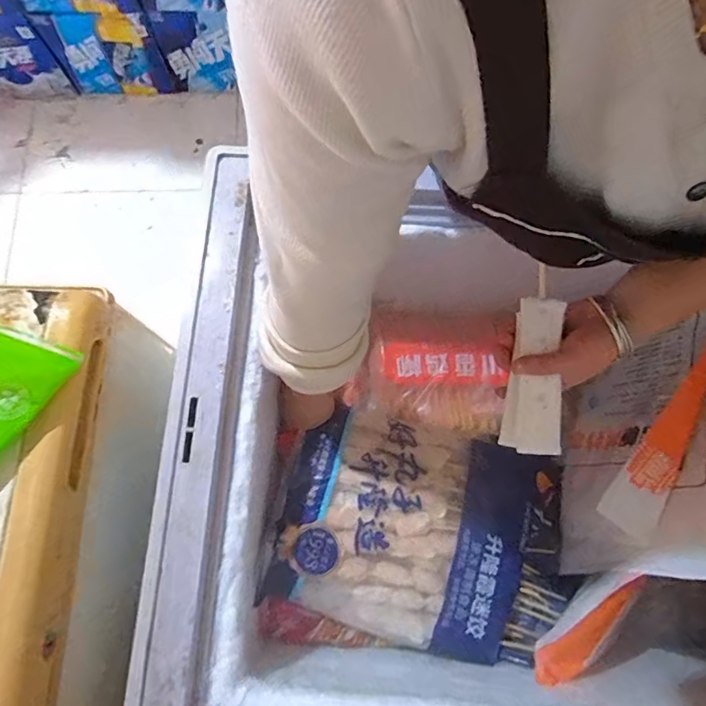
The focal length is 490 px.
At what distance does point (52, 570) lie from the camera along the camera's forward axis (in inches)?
15.23

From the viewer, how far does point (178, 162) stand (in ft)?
4.59

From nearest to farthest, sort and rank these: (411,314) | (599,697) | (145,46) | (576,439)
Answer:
(599,697) → (576,439) → (411,314) → (145,46)

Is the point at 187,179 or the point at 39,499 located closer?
the point at 39,499

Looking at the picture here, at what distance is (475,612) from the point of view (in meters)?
0.56

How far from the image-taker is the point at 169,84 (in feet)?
4.64

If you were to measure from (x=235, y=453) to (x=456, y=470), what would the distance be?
29.1 cm

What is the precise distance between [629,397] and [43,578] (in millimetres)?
618

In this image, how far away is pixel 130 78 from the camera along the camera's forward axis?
4.540 feet

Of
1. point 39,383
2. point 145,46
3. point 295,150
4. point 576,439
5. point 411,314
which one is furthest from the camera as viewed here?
point 145,46

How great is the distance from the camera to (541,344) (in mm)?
452

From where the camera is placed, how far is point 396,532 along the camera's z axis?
1.867 ft

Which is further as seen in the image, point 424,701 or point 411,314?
point 411,314

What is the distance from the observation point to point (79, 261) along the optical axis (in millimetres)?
1334

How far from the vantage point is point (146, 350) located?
0.53 meters

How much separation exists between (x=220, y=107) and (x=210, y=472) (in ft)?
4.30

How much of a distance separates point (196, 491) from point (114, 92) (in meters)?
1.43

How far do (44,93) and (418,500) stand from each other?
1596 millimetres

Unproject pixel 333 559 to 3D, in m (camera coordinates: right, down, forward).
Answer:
(-0.022, 0.227, 0.542)

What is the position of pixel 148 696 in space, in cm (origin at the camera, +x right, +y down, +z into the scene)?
(-16.5, 27.7, 39.6)

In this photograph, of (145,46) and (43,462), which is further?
(145,46)

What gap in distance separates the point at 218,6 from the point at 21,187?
739 millimetres

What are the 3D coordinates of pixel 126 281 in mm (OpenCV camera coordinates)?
(-596, -189, 1294)
